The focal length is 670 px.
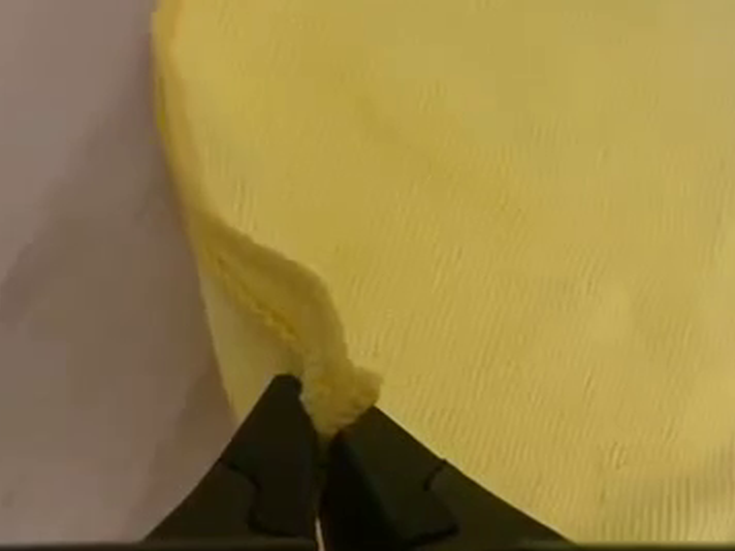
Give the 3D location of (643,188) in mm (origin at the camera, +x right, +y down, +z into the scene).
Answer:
(67, -21, 178)

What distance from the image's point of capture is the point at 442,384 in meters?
0.159

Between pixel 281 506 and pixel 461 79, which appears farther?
pixel 461 79

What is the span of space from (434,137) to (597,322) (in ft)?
0.196

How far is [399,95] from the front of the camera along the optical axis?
0.521 ft

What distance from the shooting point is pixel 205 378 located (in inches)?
5.59

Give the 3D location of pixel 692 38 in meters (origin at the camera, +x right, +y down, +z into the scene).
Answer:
(0.080, -0.059, 0.182)

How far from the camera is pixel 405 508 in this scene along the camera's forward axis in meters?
0.067

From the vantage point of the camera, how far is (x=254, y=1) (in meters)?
0.148

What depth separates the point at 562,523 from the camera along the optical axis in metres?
0.167

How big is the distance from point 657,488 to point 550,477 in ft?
0.092

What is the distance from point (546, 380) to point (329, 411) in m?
0.089

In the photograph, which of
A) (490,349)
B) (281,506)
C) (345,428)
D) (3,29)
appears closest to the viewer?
(281,506)

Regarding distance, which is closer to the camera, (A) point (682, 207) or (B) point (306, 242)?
(B) point (306, 242)

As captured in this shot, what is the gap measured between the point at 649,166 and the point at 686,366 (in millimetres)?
50

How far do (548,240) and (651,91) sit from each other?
4.6 centimetres

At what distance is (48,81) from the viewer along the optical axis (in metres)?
0.134

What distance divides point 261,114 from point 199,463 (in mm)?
77

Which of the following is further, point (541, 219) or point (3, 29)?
point (541, 219)

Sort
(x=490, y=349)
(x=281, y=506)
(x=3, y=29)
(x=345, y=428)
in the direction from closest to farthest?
(x=281, y=506) → (x=345, y=428) → (x=3, y=29) → (x=490, y=349)

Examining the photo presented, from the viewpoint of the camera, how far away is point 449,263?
16.1 centimetres

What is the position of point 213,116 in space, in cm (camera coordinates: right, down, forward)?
(-3.3, -3.4, 14.3)

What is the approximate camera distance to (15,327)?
0.425ft
